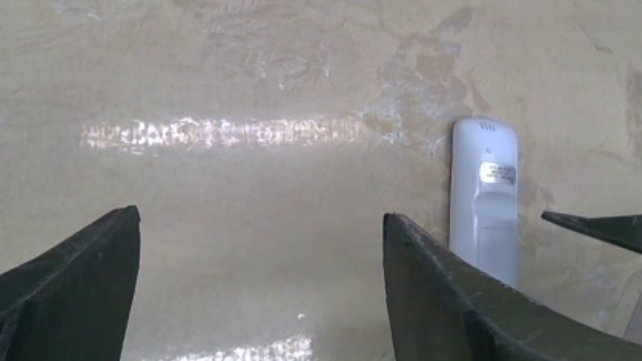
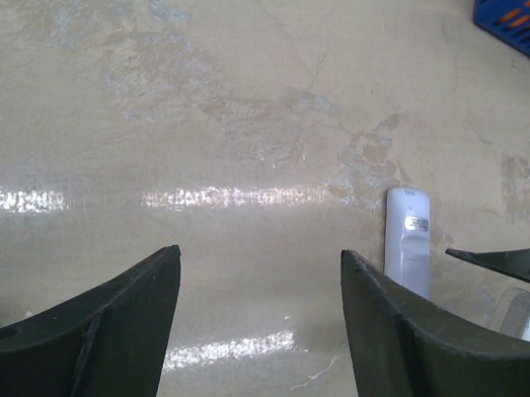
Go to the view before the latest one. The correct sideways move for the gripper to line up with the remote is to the right.
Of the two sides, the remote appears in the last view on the right.
